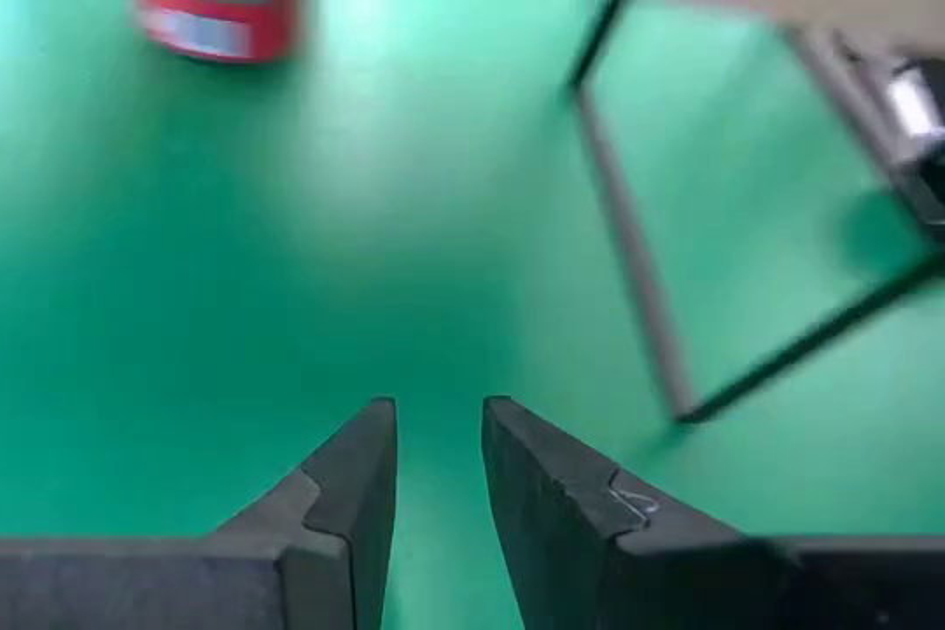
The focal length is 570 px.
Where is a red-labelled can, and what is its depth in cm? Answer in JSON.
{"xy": [238, 32], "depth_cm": 24.5}
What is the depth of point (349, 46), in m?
0.28
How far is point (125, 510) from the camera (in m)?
0.15
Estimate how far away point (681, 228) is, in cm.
25.3
